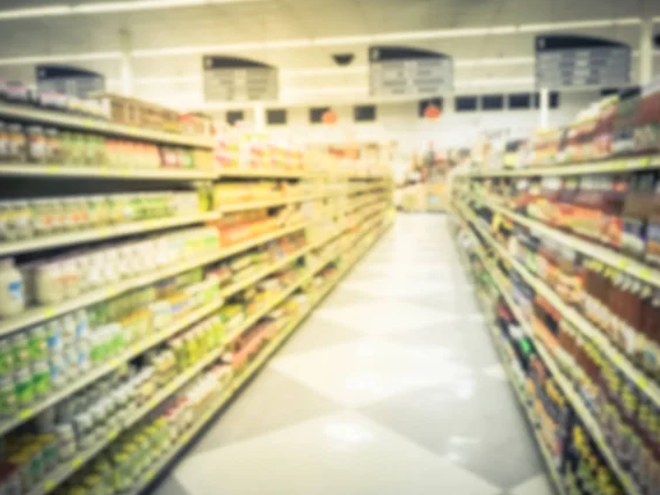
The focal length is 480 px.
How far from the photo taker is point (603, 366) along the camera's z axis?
212 centimetres

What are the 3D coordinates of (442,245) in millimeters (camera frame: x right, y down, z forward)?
(2614, -55, 11141)

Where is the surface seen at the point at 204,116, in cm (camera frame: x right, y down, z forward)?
(-96, -101, 366)

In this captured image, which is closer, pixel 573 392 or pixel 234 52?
pixel 573 392

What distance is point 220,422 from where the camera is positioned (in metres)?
3.36

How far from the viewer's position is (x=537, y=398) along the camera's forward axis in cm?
303

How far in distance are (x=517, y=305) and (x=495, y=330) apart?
0.91m

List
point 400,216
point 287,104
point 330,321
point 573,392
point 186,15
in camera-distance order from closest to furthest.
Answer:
point 573,392 → point 330,321 → point 186,15 → point 287,104 → point 400,216

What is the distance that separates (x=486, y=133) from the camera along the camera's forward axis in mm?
8196

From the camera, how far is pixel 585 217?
2.39 meters

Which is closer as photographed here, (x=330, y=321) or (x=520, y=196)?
(x=520, y=196)

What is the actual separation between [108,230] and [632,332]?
2382mm

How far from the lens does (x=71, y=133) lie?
2.23 metres

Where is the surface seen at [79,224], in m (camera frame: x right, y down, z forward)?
(-1.20, -0.11, 2.28)

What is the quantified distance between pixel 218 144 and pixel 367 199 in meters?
7.55

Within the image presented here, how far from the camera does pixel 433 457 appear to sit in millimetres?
2862

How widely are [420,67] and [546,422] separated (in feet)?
21.3

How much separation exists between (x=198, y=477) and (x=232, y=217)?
6.83 feet

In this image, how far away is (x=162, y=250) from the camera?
9.66 ft

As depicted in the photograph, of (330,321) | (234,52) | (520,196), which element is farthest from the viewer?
(234,52)

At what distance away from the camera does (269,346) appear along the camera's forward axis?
14.6 feet

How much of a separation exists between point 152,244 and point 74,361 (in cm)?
86

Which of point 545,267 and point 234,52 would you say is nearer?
point 545,267
